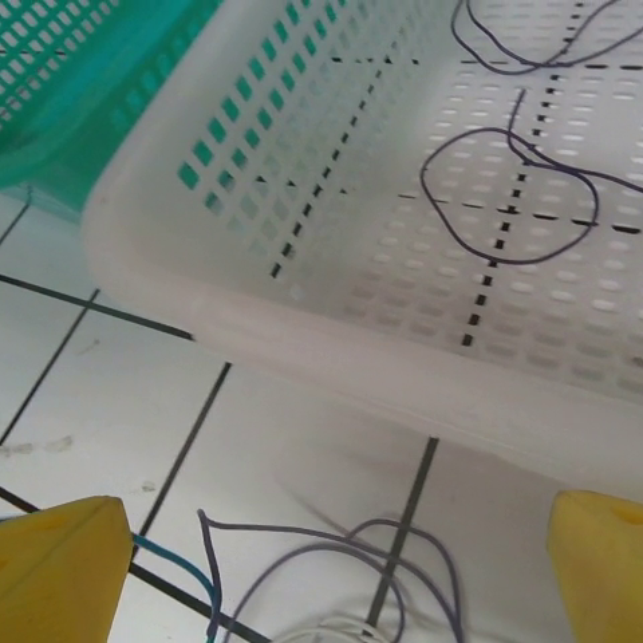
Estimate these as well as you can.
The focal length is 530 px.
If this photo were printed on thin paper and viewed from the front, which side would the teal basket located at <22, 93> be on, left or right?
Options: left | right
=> left
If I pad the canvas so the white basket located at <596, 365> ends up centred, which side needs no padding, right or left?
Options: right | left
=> left
